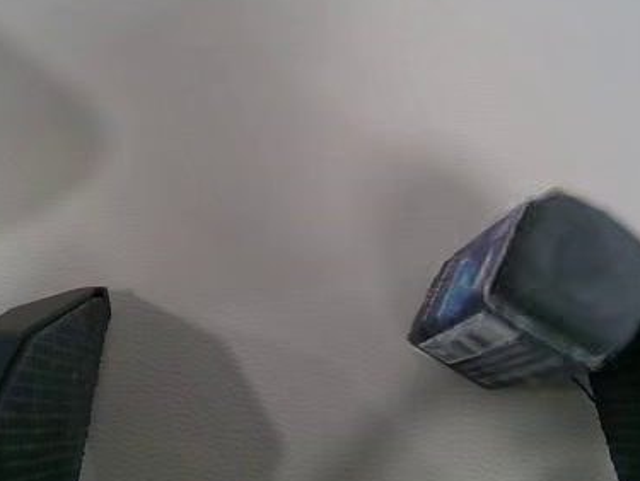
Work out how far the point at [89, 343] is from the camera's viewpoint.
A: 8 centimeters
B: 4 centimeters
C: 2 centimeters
A
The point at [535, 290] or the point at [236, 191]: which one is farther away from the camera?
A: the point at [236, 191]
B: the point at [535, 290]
A
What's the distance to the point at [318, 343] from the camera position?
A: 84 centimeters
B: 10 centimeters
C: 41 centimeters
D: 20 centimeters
B
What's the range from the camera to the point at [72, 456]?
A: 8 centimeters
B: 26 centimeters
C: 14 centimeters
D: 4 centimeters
A
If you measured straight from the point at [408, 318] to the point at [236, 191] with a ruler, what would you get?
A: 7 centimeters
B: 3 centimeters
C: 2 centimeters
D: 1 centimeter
B
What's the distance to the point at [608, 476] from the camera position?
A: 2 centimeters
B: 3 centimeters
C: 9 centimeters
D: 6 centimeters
C
